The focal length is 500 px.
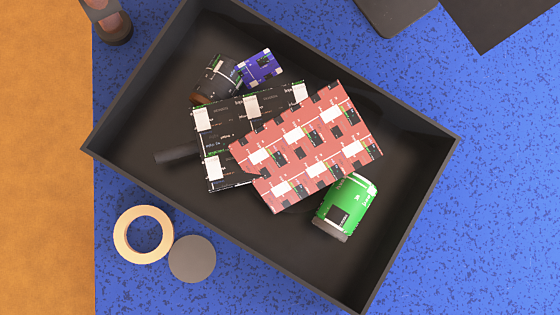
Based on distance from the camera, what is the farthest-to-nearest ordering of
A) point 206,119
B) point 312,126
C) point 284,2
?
1. point 284,2
2. point 206,119
3. point 312,126

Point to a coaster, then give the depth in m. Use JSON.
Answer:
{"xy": [192, 259], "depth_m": 1.018}

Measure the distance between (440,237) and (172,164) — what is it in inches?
23.11

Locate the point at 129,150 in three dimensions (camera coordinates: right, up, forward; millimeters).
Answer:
(-310, 15, 1037)

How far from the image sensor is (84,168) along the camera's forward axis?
1.86 m

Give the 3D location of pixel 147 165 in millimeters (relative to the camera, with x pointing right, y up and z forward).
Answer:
(-271, -17, 1036)

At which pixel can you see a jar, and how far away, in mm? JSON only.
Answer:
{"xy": [217, 81], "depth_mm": 993}

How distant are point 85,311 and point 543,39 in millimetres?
1656

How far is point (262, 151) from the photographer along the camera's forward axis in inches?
36.27

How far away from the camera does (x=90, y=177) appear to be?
1.85 m

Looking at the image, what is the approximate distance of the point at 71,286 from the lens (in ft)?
5.89

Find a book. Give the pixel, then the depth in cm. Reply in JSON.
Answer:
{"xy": [306, 147], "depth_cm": 91.3}

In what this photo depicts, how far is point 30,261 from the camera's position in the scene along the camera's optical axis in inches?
70.69

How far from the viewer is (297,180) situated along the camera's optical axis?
3.074 feet

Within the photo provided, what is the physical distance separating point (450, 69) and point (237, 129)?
51.2cm

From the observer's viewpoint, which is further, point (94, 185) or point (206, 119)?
point (94, 185)

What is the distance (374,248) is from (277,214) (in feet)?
0.70

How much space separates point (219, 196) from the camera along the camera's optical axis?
104.1 centimetres

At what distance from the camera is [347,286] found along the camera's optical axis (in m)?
1.04

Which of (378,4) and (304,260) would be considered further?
(378,4)
